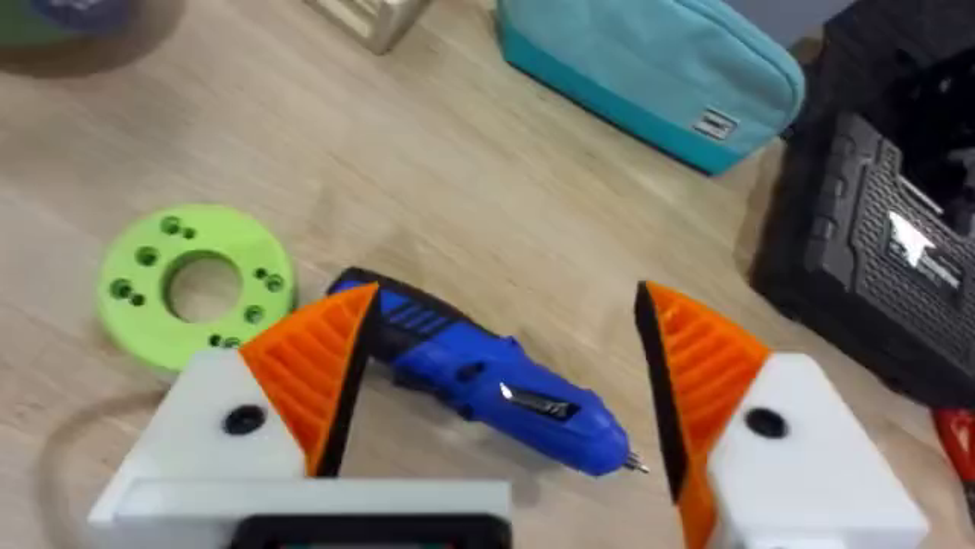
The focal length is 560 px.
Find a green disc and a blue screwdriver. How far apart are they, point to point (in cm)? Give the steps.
Green disc: pixel (194, 231), depth: about 28.6 cm
Blue screwdriver: pixel (454, 360), depth: about 30.6 cm
Offset across the image: about 15.0 cm
Depth offset = 30.6 - 28.6 = 2.0 cm
Total distance = sqrt(offset across the image^2 + depth offset^2) = sqrt(15.0^2 + 2.0^2) = 15.1 cm
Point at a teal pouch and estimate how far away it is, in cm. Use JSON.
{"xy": [664, 63], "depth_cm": 38.0}
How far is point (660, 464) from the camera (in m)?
0.385
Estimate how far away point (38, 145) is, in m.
0.284
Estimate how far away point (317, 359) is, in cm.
14.5
